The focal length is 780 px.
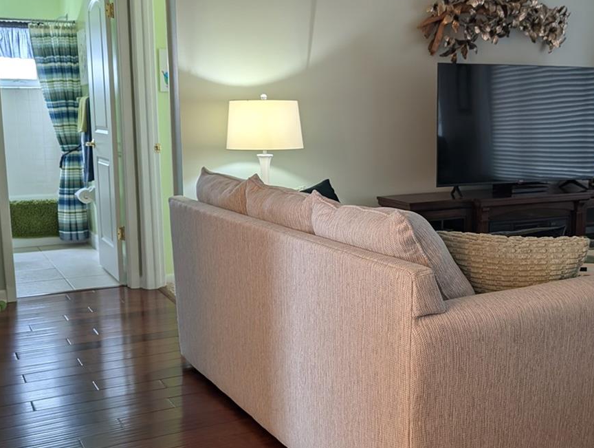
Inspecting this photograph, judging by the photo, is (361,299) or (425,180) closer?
(361,299)

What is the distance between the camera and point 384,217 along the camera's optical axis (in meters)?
2.18

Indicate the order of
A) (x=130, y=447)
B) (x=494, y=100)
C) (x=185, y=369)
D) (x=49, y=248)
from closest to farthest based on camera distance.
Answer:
1. (x=130, y=447)
2. (x=185, y=369)
3. (x=494, y=100)
4. (x=49, y=248)

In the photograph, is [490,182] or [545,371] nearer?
[545,371]

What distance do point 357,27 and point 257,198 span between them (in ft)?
7.05

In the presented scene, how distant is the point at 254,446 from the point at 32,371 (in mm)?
1389

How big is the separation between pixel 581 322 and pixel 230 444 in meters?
1.38

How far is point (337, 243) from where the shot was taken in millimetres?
2351

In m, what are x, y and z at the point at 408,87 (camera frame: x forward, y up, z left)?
(4.96, 0.88, -0.72)

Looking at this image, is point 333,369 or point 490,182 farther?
point 490,182

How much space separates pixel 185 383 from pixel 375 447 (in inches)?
61.8

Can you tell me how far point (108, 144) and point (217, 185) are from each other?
7.70 feet

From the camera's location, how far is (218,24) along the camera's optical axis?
440cm

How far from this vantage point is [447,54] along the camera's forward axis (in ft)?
16.4

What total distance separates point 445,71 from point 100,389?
107 inches

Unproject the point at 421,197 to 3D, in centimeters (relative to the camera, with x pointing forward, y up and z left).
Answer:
(483, 17, -78)

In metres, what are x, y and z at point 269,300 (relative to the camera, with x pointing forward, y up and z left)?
(2.71, -0.26, 0.09)

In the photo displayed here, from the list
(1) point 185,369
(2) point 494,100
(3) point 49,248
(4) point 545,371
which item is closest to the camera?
(4) point 545,371

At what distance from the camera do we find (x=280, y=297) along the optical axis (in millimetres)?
2627

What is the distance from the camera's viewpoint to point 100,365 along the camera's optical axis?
12.5ft

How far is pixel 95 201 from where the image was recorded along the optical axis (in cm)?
640

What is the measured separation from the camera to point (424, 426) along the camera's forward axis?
6.47 ft

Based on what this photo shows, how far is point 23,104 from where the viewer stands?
310 inches
